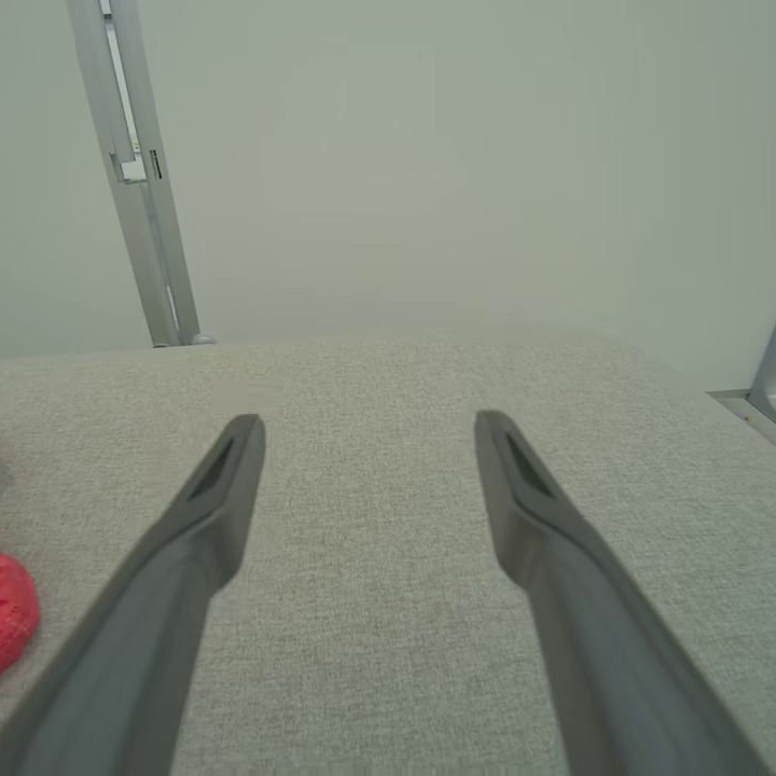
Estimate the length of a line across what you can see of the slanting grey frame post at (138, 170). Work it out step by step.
Physical size ≈ 7.5 cm
Opposite edges: (108, 177), (165, 164)
Size in pixels = √((165 - 108)² + (177 - 164)²) = 58 px
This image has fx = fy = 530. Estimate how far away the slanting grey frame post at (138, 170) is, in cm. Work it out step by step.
Depth = focal length · physical size / size in pixels = 530 · 7.5 / 58 = 68.5 cm
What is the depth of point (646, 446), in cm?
33.0
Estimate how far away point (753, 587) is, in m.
0.239
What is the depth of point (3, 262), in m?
0.729
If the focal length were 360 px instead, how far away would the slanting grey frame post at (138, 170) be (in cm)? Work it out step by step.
Depth = focal length · physical size / size in pixels = 360 · 7.5 / 58 = 46.6 cm
